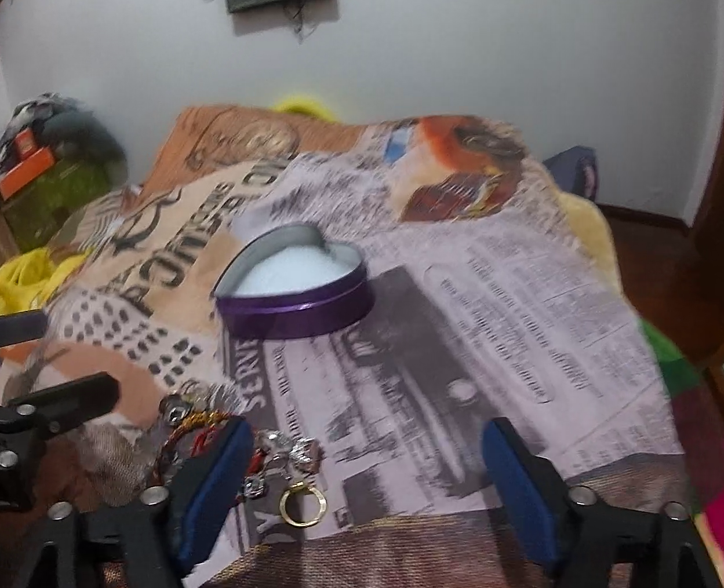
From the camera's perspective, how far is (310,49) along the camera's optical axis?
114.0 centimetres

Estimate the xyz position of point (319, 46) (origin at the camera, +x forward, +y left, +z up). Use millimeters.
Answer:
(1133, 162, 959)

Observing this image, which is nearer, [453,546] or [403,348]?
[453,546]

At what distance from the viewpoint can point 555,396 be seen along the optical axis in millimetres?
160

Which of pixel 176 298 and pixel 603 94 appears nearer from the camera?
pixel 176 298

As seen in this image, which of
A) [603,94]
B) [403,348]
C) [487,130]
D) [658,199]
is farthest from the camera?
[658,199]

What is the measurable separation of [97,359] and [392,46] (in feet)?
4.562

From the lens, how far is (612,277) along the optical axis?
0.392 m

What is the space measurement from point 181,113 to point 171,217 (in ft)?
1.574

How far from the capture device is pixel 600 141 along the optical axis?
1257 mm

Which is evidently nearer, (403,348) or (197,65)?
(403,348)

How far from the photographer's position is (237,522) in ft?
0.396

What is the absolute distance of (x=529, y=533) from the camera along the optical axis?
64mm

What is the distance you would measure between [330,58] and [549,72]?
87.0 centimetres

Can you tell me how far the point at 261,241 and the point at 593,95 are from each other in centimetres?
160.2

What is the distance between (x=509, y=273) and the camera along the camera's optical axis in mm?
246

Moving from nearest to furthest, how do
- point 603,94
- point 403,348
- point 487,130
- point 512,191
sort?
1. point 403,348
2. point 512,191
3. point 487,130
4. point 603,94

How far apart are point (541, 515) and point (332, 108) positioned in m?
1.483

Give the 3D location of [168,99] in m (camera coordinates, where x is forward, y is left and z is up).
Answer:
(1.236, 0.836, 0.878)

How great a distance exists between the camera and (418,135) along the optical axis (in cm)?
65.7

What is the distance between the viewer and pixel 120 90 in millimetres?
1172

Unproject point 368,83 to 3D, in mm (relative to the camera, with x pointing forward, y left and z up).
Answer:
(1230, -26, 827)

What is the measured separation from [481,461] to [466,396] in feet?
0.119
